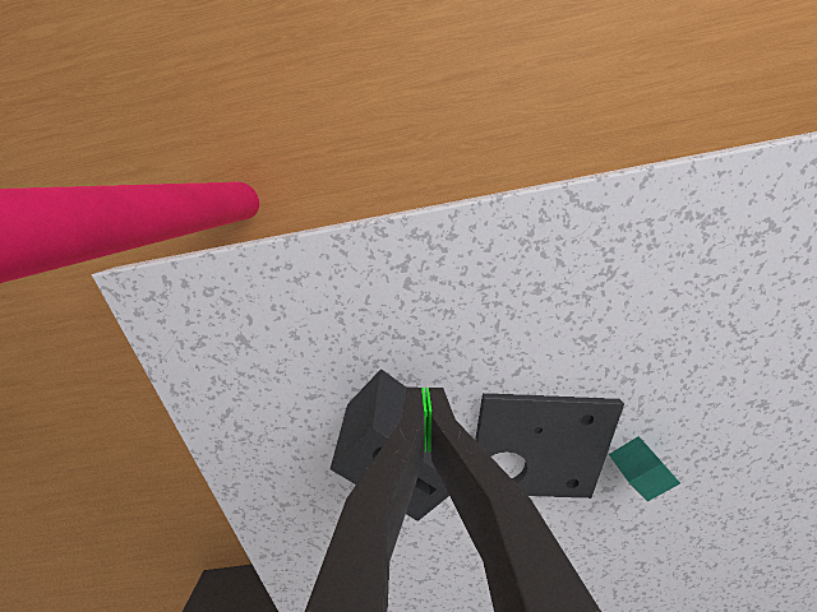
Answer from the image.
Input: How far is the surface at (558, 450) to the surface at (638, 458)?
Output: 7.3 cm
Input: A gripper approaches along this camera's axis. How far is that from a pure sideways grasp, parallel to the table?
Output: 69°
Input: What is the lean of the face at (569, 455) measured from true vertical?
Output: 90°
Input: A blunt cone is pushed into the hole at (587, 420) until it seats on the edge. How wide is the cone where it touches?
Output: 1.3 cm
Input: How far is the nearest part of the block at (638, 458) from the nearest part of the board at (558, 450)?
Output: 0.7 cm
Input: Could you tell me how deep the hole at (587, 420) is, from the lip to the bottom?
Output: 0.5 cm
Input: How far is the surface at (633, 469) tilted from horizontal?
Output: 89°
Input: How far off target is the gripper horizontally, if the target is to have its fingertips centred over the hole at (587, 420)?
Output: 20.0 cm
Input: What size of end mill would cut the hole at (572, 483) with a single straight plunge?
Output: 1.3 cm
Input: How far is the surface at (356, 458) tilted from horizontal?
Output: 0°
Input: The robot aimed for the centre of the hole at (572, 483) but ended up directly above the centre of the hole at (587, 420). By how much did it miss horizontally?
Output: 8.3 cm
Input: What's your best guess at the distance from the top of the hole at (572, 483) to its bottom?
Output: 0.5 cm
